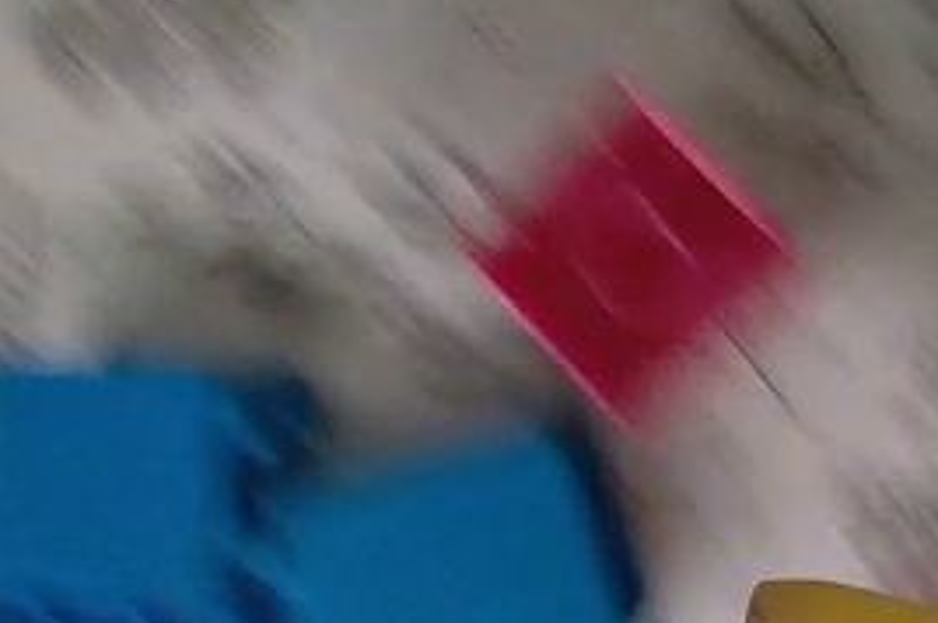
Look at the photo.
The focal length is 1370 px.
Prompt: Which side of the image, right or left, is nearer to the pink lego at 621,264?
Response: right

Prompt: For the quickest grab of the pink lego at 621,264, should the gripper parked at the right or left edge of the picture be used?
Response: right

